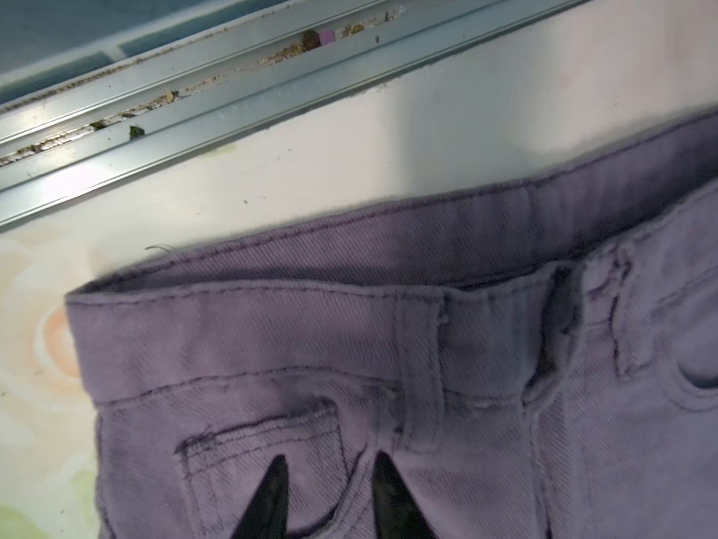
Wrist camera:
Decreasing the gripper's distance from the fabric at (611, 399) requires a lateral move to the right.
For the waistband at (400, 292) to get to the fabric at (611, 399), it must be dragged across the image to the right.
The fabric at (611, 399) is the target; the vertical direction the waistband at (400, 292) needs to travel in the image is down.
